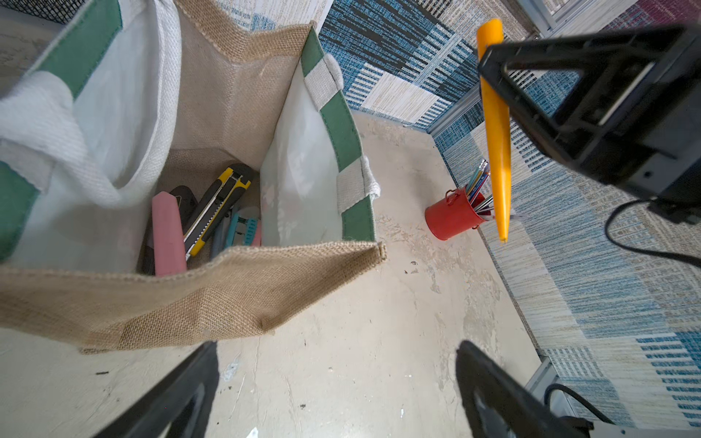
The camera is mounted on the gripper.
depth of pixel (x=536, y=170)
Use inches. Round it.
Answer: Pixel (x=536, y=170) sits about 28 in away.
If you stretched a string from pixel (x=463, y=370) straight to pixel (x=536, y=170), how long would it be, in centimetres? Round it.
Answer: Somewhere around 83 cm.
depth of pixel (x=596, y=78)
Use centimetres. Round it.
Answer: About 14 cm.
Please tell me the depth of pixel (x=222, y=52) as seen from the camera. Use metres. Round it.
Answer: I'd say 0.22 m.
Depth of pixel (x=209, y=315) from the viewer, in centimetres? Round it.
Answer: Roughly 26 cm from the viewpoint.
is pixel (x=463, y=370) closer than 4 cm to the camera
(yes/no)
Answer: No
